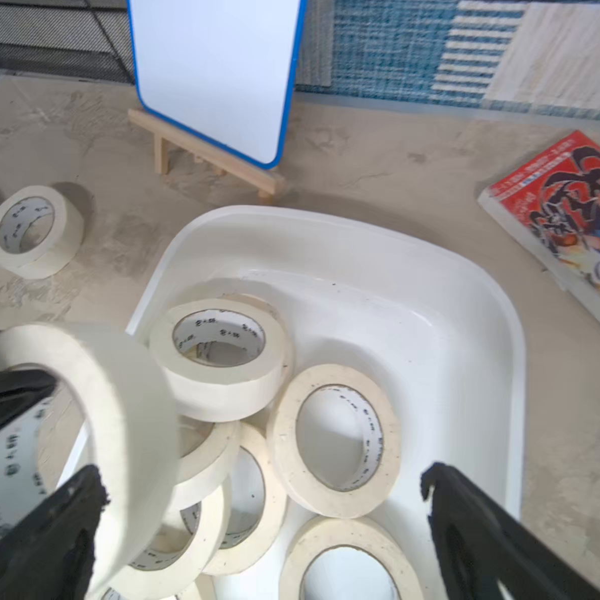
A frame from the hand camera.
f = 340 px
Tell me how much farther the gripper must advance to line up with the large shallow white plastic tub at pixel (384, 304). Use cm. Roughly is fine. Digits only.
Answer:
28
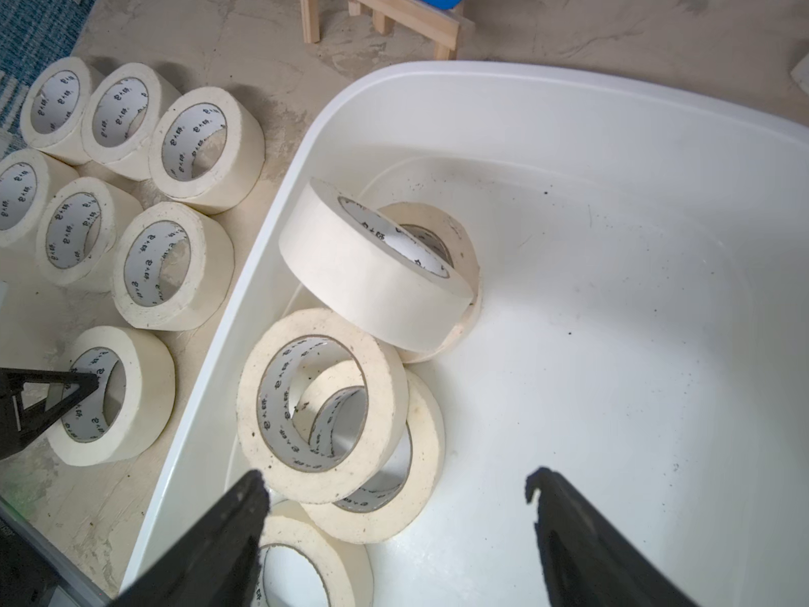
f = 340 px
Tell me how much farther the gripper must advance to line up with the art tape roll at pixel (364, 267). Use cm. Roughly is fine. Digits only.
Answer:
9
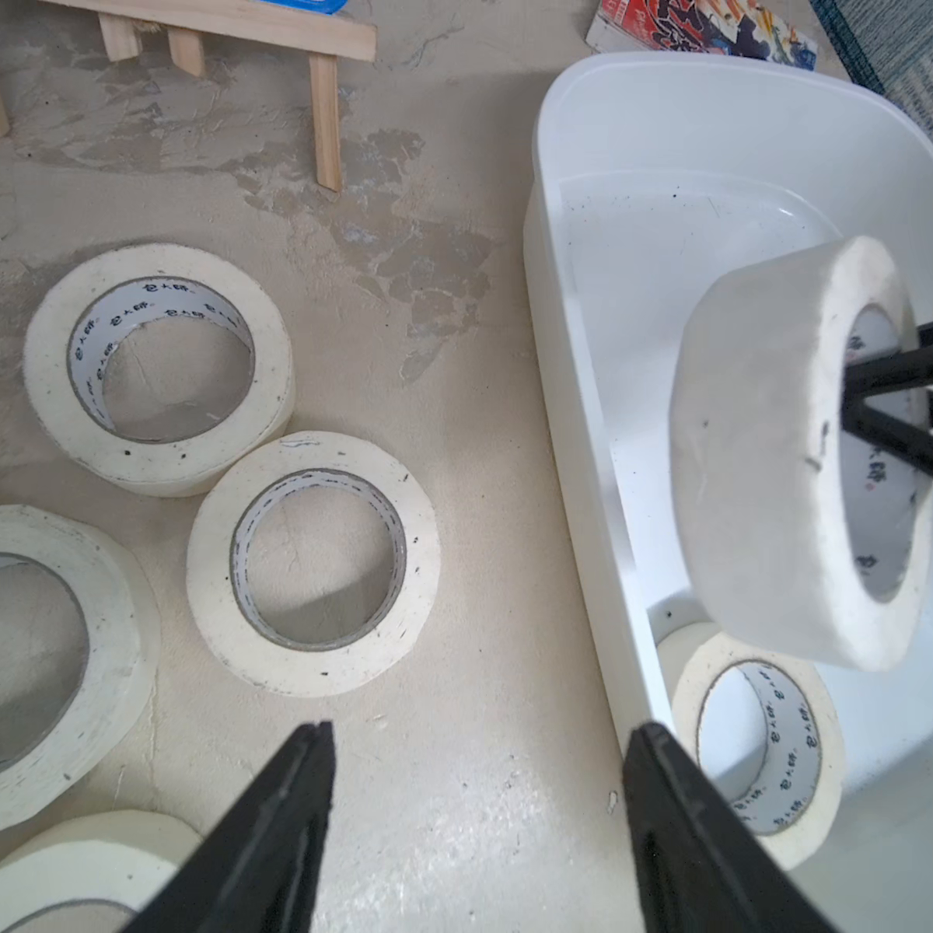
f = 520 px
Tell me how much farther the gripper must advance to line up with the art tape roll at pixel (133, 286). Use cm. Roughly is fine. Digits only.
Answer:
20
